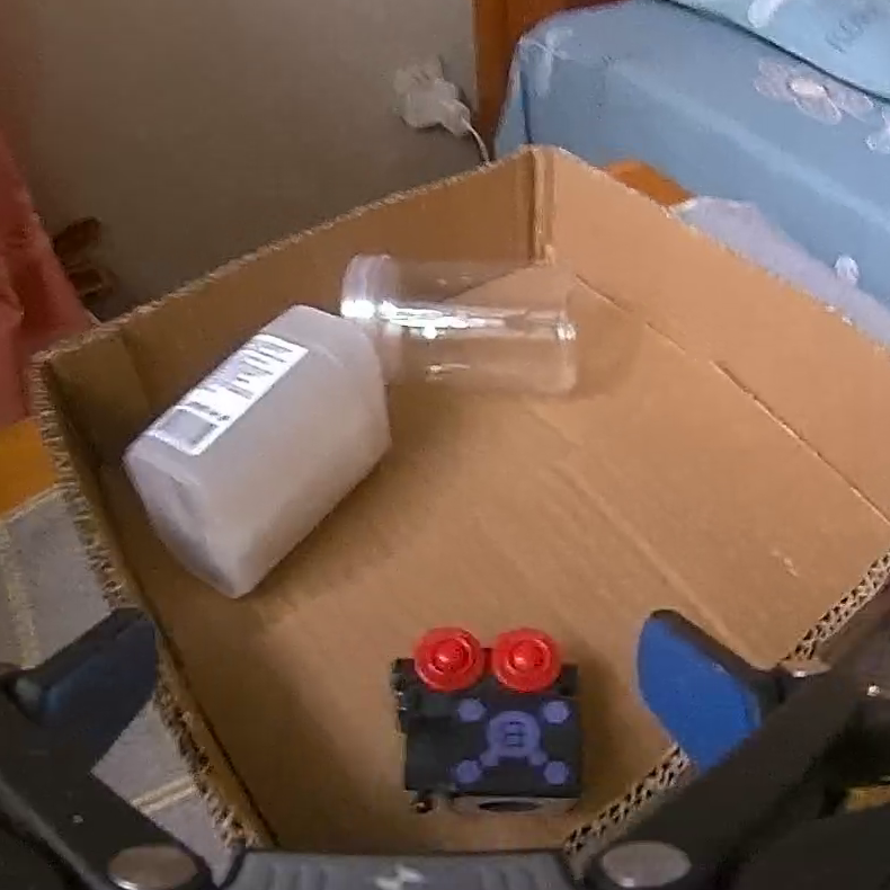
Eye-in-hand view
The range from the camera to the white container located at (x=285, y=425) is 0.266 m.
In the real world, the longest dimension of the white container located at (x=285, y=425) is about 0.097 m.
